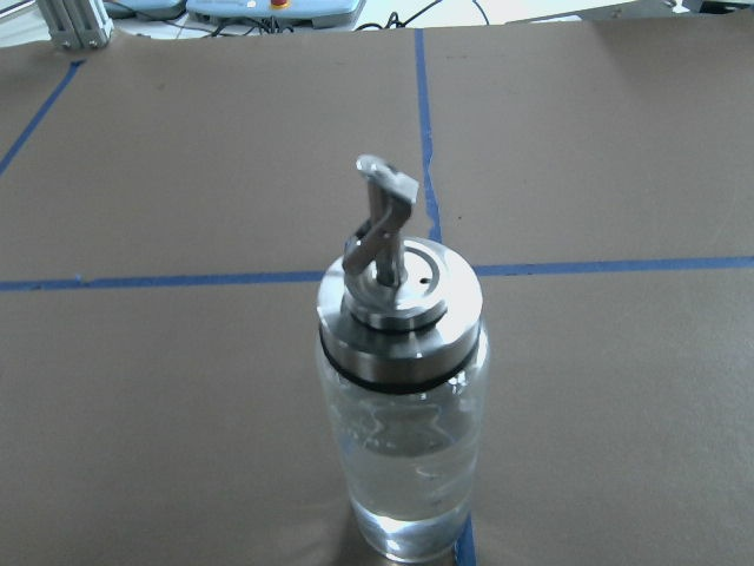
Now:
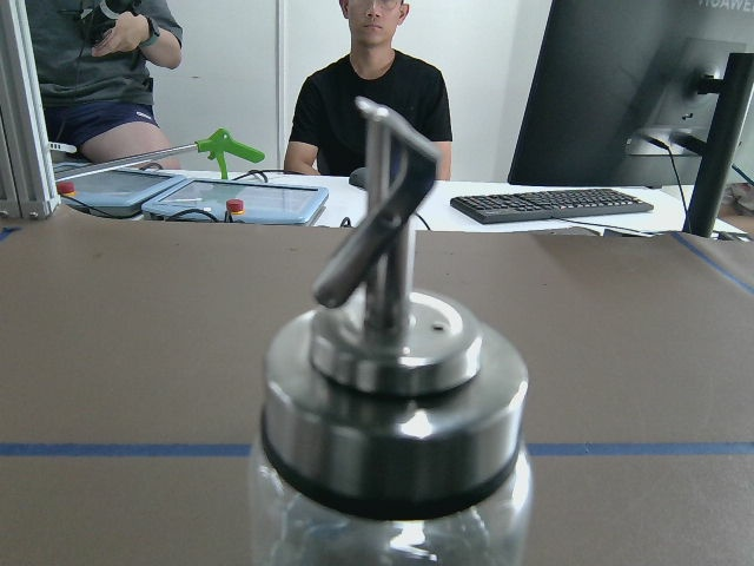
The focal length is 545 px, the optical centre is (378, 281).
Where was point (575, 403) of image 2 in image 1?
[597, 224]
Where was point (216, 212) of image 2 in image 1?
[261, 8]
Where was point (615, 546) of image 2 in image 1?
[603, 347]
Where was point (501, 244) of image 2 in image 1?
[556, 39]
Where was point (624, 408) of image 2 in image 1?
[642, 227]
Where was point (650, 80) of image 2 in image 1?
out of view
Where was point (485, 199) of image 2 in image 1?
out of view
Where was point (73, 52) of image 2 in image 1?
out of view
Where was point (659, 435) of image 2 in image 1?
[667, 252]
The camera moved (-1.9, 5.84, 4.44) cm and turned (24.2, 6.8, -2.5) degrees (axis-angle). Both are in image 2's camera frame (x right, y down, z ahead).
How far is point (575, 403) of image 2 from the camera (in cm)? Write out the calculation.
Match in image 1: (597, 224)
Lens distortion: small
Without the rotation = (597, 224) rotated by (-24.2, -6.8, 2.5) degrees = (530, 467)
Disparity in y = 467 - 403 = 64 px
Pixels from centre = 467 - 281 = 186 px
Depth = (focal length * move down - pixels from centre * move ahead) / disparity = (545 * 5.84 - 186 * 4.44) / 64 = (3182.8 - 825.84) / 64 = 2356.96 / 64 = 36.8 cm
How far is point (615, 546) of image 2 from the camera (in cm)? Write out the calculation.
Match in image 1: (603, 347)
Lens distortion: small
Without the rotation = (603, 347) rotated by (-24.2, -6.8, 2.5) degrees = (550, 611)
Disparity in x = 550 - 615 = -65 px
Pixels from centre = 550 - 378 = 172 px
Depth = (focal length * move right - pixels from centre * move ahead) / disparity = (545 * (-1.9) - 172 * 4.44) / (-65) = (-1035.5 - 763.68) / (-65) = -1799.18 / (-65) = 27.7 cm
